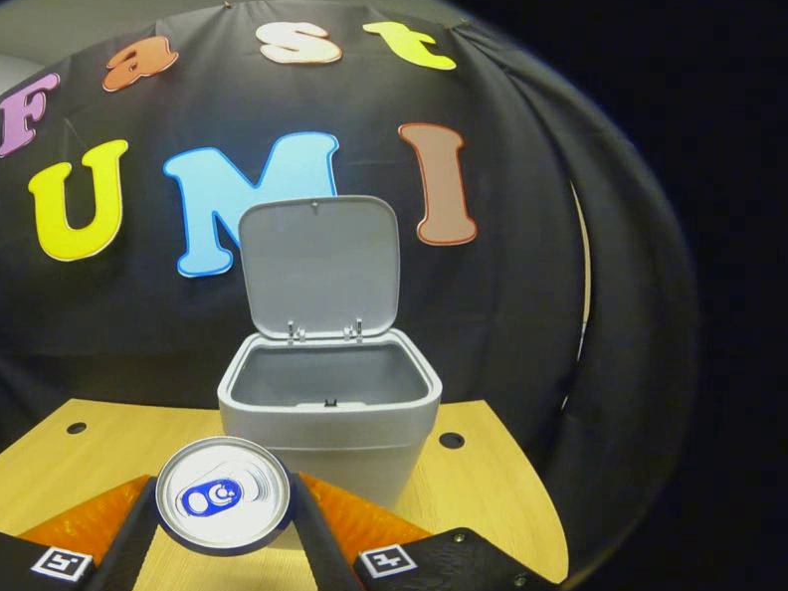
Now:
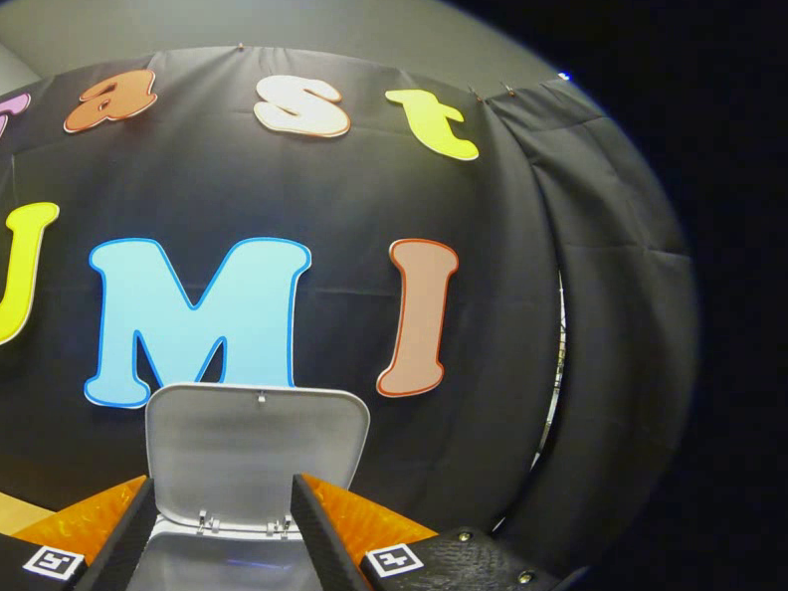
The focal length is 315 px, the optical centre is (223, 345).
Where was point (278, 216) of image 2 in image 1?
[304, 118]
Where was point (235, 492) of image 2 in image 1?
[313, 294]
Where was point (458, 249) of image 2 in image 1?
[459, 131]
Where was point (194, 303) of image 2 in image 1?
[255, 184]
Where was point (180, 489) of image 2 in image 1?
[271, 297]
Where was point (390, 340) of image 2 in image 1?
[420, 199]
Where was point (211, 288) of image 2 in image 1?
[266, 172]
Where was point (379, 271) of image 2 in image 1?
[395, 147]
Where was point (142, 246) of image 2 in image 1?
[204, 152]
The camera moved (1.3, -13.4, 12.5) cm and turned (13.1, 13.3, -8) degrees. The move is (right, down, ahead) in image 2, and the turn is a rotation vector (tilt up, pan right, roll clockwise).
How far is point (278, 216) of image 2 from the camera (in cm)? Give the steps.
Same point in image 1: (304, 118)
Lens distortion: too large to triangulate
Estimated depth ≈ 43.8 cm
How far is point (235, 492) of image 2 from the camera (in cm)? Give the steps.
Same point in image 1: (313, 294)
Lens distortion: too large to triangulate
Estimated depth ≈ 27.4 cm
